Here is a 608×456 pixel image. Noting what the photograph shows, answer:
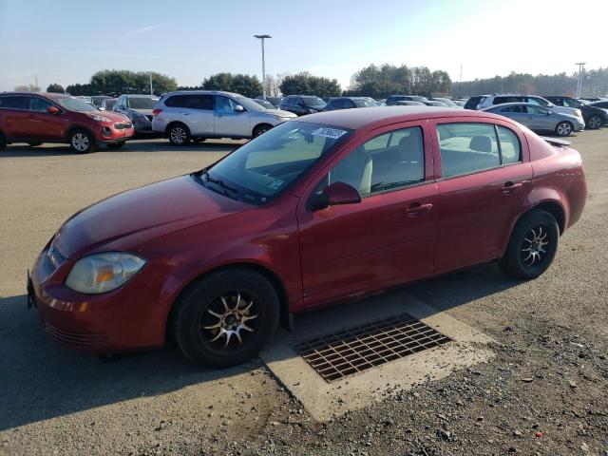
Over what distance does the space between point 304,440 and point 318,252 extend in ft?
4.19

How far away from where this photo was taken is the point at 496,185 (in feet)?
14.0

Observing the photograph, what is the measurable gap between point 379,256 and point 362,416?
1279 millimetres

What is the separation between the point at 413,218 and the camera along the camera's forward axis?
12.6 feet

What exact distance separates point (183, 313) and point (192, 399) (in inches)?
20.4

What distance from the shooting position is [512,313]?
4133 millimetres

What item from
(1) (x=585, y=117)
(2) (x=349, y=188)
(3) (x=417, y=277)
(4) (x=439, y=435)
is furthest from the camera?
(1) (x=585, y=117)

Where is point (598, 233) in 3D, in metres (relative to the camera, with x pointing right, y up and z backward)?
(3.80, -0.07, -6.36)

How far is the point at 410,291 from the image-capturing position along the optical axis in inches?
181

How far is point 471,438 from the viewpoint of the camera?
2.65m

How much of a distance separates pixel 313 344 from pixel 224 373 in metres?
0.73

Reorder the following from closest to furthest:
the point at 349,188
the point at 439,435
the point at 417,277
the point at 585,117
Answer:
the point at 439,435
the point at 349,188
the point at 417,277
the point at 585,117

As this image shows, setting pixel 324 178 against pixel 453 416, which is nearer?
pixel 453 416

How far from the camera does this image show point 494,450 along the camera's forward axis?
8.39 ft

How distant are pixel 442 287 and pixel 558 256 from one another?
5.55 feet

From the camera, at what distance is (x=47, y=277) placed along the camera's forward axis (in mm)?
3170

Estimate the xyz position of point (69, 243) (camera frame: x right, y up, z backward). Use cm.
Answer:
(-157, -10, -330)

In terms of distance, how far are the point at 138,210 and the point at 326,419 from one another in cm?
197

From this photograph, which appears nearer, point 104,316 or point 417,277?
point 104,316

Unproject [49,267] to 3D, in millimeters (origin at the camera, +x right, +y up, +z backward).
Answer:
(-1688, -262, -3279)

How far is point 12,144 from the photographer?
16203 millimetres

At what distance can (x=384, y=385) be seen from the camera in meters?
3.14

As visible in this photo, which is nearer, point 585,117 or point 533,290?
point 533,290
